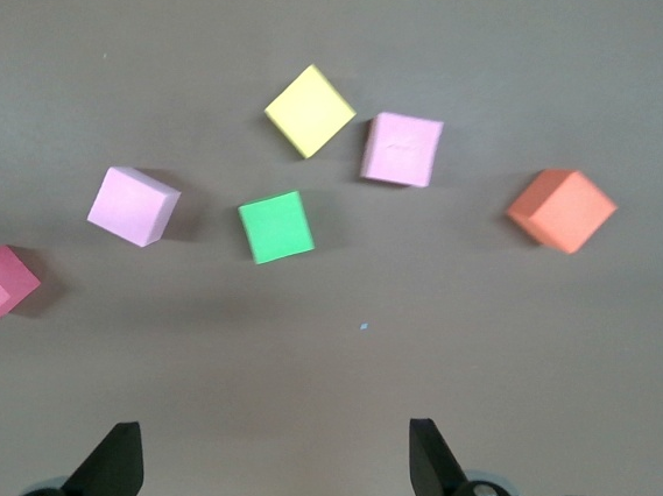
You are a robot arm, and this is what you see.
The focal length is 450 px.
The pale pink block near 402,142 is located 33.7 cm from the end effector's fingertips.
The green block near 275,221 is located 30.3 cm from the end effector's fingertips.
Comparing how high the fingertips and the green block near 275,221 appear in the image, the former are lower.
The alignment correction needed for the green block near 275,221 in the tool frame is 1.6 cm left and 6.8 cm up.
